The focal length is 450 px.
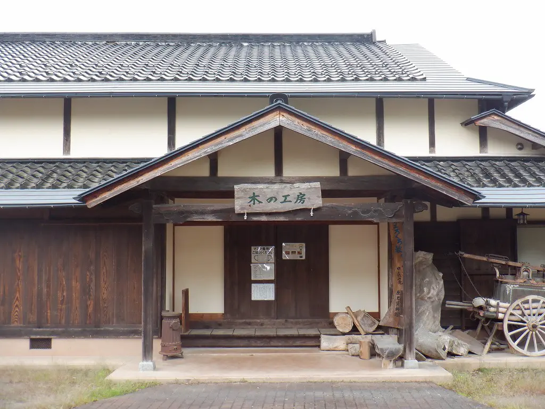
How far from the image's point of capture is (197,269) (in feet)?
30.9

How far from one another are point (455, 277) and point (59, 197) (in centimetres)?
782

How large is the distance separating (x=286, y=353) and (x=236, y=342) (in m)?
1.02

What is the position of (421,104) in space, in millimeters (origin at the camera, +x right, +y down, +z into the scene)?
(3262, -2188, 9883)

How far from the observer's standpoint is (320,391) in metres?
6.63

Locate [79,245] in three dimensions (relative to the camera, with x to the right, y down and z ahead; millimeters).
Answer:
(-3708, 783, 8664)

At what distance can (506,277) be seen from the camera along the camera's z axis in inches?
331

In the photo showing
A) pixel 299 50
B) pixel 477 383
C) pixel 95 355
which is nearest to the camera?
pixel 477 383

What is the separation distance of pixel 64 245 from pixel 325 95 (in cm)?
603

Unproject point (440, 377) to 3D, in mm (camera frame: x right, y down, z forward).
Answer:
(2595, 2677, 6965)

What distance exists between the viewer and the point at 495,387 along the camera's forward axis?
6.78m

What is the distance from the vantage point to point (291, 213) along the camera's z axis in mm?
7148

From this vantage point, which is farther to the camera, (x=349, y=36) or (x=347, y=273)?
(x=349, y=36)

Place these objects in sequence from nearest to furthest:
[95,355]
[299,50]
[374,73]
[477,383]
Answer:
[477,383] → [95,355] → [374,73] → [299,50]

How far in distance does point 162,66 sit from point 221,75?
2.04m

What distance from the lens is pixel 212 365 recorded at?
302 inches

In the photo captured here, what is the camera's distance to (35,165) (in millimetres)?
9320

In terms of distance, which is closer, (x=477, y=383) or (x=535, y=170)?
(x=477, y=383)

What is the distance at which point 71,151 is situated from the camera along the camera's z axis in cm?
963

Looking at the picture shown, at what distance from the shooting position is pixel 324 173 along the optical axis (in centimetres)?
759

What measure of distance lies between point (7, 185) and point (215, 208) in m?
4.10

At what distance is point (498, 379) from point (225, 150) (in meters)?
5.71
